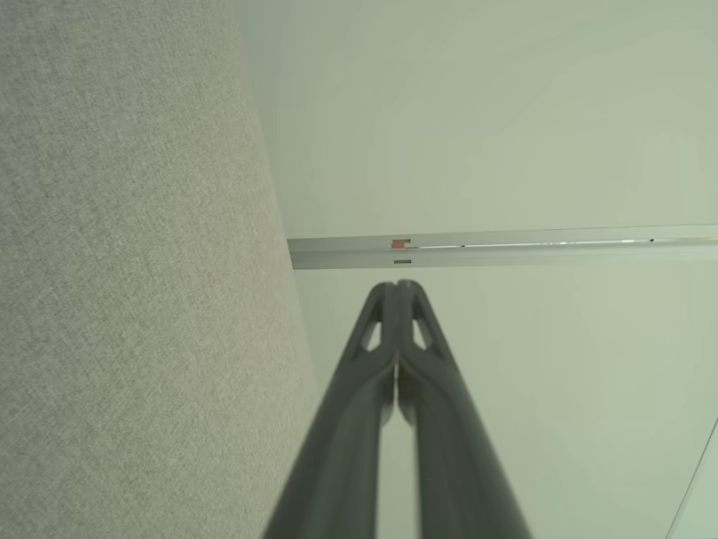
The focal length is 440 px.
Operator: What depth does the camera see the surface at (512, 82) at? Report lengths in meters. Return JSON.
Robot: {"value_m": 0.640}
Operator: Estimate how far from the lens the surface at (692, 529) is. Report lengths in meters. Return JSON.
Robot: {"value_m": 0.983}
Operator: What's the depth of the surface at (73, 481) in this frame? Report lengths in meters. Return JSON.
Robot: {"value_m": 0.190}
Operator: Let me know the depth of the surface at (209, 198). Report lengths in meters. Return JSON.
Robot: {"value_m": 0.306}
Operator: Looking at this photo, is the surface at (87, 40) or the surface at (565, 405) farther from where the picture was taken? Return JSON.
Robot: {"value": "surface at (565, 405)"}
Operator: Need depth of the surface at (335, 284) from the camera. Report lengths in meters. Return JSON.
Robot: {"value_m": 0.834}
